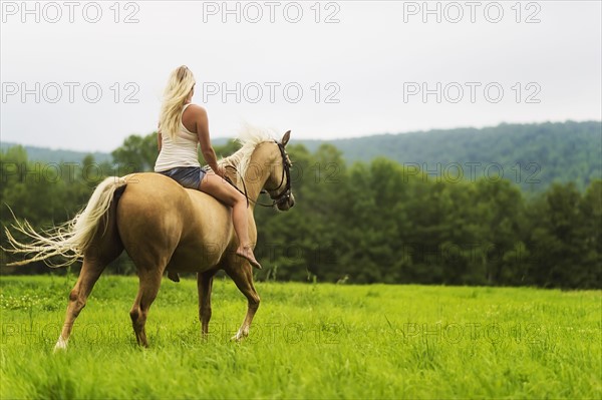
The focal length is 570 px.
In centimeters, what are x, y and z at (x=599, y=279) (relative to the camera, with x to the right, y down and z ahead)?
(2552, 678, 4881)

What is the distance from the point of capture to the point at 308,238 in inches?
1953

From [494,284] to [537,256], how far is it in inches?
177

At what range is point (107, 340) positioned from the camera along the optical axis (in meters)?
7.30

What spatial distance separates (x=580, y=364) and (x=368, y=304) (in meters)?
9.60

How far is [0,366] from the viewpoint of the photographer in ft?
17.0

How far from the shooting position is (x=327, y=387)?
4277 millimetres

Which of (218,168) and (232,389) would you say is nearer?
(232,389)

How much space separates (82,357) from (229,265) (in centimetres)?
281

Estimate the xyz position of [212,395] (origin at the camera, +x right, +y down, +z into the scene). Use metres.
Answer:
(-0.66, 1.45, 4.24)

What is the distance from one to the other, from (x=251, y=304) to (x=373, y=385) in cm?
397

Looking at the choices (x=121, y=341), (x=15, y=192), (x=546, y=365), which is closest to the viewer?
(x=546, y=365)

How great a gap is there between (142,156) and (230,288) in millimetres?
34284

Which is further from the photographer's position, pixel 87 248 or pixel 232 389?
pixel 87 248

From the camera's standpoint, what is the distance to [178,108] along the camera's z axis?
695cm

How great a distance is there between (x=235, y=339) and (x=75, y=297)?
2356mm

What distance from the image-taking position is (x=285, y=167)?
921 centimetres

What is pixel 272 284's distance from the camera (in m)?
18.7

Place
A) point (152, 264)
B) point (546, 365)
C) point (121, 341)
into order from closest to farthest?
point (546, 365) → point (152, 264) → point (121, 341)

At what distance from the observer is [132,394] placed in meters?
4.30

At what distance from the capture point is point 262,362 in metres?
4.97

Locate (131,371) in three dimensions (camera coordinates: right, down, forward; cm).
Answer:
(-139, 141, 471)

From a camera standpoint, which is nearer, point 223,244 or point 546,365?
point 546,365
